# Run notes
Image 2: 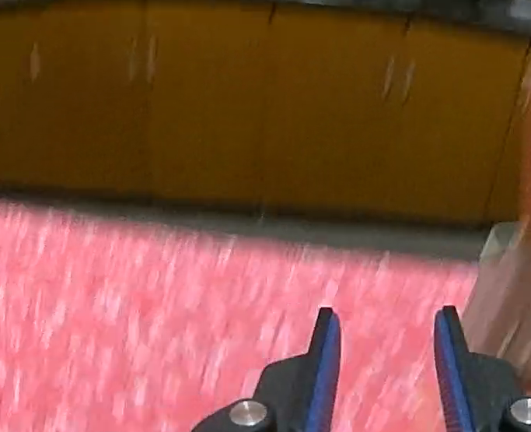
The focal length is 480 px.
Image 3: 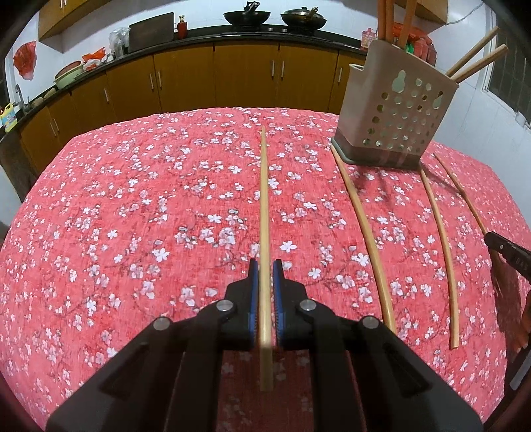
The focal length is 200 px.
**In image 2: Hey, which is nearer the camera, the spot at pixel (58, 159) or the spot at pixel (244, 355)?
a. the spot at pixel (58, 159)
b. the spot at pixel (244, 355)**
b.

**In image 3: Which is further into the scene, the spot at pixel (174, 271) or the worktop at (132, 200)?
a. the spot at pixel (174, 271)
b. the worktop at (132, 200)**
b.

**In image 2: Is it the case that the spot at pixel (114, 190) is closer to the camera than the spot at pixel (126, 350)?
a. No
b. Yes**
a.

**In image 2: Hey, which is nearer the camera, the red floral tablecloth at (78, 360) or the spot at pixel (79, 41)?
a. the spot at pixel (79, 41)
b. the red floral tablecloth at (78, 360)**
b.

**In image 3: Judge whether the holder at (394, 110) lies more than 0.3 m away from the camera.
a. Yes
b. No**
b.

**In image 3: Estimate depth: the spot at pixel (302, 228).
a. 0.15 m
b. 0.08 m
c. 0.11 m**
a.

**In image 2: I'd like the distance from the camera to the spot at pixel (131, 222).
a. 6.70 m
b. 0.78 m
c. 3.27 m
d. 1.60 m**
d.

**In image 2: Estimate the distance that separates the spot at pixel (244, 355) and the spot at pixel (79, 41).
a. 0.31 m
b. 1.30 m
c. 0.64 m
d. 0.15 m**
b.

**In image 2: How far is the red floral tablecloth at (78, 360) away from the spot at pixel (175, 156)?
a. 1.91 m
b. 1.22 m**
b.

